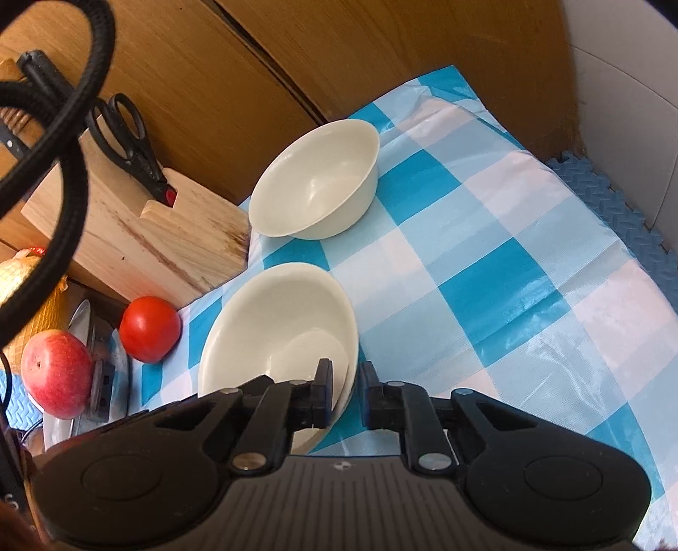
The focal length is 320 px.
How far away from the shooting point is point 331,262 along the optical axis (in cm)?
22.5

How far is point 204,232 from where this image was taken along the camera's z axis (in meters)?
0.253

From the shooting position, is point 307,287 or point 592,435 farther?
point 307,287

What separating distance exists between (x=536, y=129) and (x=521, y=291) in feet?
1.257

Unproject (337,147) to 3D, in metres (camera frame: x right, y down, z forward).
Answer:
(-0.004, -0.118, 0.235)

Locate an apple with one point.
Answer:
[55,373]

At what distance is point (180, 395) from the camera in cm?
25.8

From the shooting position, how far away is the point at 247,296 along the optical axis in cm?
17.6

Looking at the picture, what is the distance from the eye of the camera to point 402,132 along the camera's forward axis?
24.9 cm

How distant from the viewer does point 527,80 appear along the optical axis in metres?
0.285

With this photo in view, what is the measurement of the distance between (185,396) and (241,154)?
24.2 cm

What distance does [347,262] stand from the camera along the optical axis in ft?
0.713

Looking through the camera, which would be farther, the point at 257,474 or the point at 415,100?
the point at 415,100

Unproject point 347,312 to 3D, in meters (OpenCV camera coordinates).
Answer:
(0.002, 0.008, 0.140)

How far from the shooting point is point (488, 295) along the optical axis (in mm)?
155

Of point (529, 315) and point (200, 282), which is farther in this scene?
point (200, 282)

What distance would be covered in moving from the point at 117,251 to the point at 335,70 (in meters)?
0.262

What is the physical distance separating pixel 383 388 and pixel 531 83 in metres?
0.429
